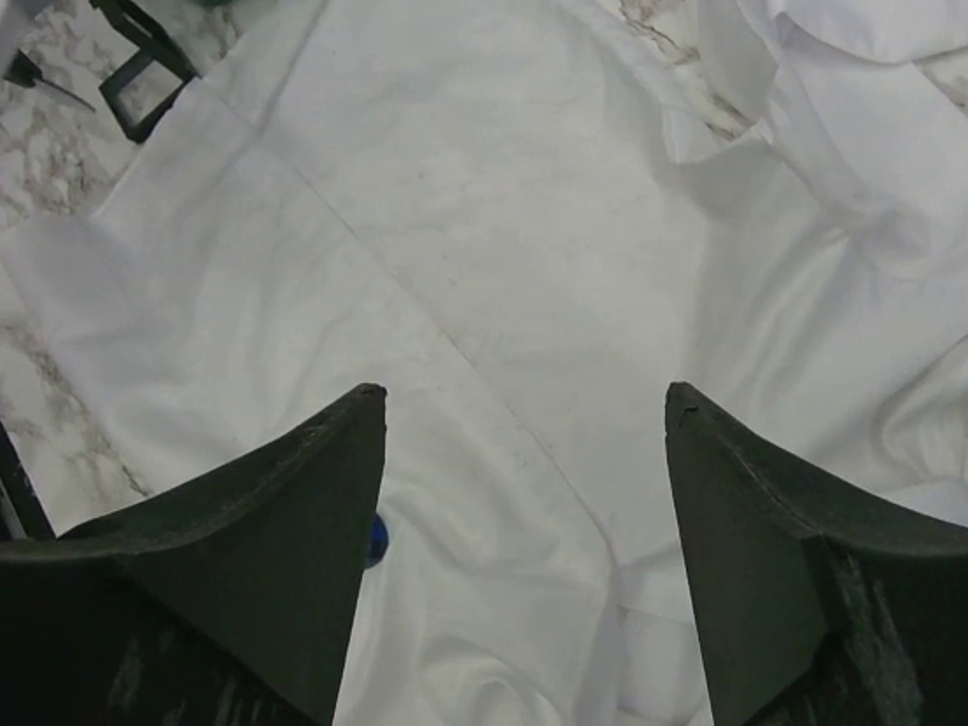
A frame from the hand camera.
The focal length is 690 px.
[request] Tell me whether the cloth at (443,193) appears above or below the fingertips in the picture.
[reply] The cloth at (443,193) appears above the fingertips in the picture.
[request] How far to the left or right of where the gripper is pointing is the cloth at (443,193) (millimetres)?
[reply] Should be 61 millimetres to the left.
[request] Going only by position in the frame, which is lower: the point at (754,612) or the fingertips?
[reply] In the frame, the point at (754,612) appears lower than the fingertips.
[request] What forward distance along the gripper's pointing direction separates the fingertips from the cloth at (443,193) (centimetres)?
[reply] The cloth at (443,193) is 26.2 centimetres ahead.
